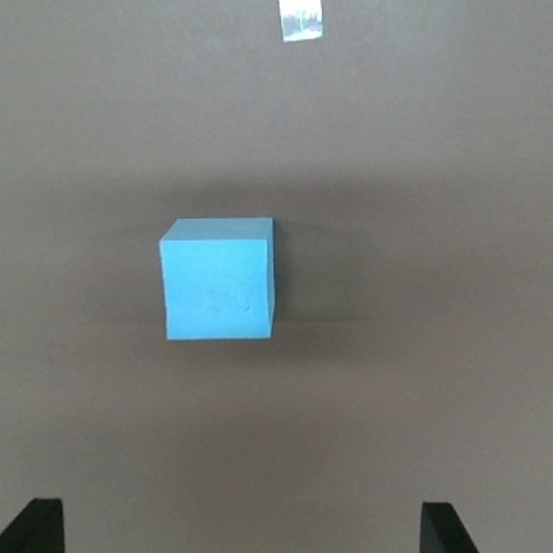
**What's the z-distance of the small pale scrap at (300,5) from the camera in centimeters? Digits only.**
35.0

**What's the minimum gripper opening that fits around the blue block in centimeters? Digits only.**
6.1

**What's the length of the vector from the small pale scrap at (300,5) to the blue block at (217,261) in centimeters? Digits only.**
15.7

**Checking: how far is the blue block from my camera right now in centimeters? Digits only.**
33.7

